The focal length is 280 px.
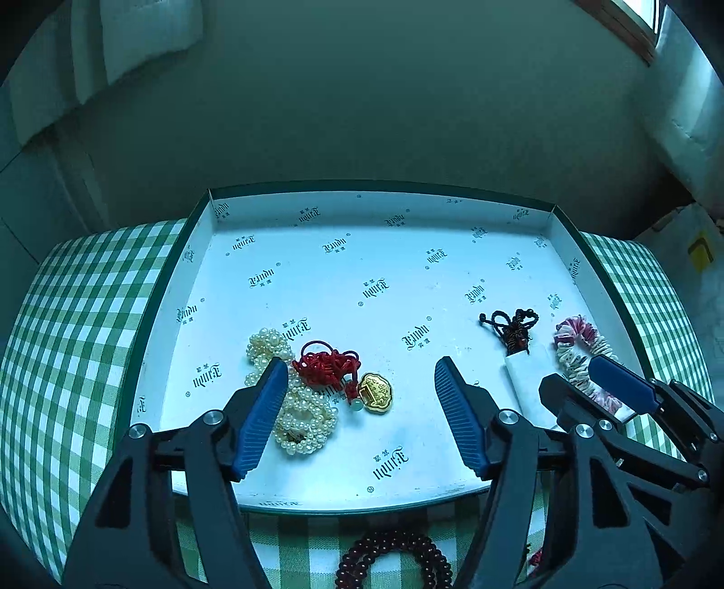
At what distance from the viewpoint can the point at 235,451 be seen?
0.207ft

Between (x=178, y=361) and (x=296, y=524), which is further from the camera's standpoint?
(x=178, y=361)

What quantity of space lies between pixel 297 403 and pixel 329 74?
412 mm

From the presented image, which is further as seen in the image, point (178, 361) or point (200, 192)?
point (200, 192)

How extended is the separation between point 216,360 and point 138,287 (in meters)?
0.11

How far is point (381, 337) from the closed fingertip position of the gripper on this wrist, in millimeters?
34

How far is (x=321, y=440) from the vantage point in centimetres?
11.7

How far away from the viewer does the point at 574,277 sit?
0.673 ft

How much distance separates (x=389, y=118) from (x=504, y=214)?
262 millimetres

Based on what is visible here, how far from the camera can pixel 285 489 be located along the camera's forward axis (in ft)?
0.34

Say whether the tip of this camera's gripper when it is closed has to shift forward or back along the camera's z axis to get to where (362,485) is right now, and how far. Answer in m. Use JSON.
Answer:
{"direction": "back", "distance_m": 0.021}

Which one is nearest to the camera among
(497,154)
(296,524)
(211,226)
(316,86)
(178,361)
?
(296,524)

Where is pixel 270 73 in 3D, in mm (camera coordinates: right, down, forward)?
(-133, -320, 293)

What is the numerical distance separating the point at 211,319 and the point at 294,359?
6.4 centimetres

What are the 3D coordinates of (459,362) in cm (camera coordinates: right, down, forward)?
(5.7, 4.1, 15.4)

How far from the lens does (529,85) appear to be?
299mm

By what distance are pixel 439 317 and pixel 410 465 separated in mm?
93

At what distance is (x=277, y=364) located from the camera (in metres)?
0.11

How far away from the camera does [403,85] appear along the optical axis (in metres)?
0.33

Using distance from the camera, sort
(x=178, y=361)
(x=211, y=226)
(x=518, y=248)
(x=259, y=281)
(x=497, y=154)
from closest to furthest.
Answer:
(x=178, y=361), (x=259, y=281), (x=211, y=226), (x=518, y=248), (x=497, y=154)

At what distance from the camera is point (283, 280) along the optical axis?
0.18m

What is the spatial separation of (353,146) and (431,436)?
1.400ft

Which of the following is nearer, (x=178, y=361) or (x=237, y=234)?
(x=178, y=361)

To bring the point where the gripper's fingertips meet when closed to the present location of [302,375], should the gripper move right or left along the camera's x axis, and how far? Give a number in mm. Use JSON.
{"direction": "left", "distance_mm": 30}

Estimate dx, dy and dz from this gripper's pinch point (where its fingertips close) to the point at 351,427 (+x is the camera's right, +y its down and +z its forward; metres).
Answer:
(-0.005, 0.032, -0.003)

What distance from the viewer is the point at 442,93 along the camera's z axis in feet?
1.09

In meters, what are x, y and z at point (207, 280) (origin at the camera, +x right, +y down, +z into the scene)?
(-0.109, -0.010, 0.176)
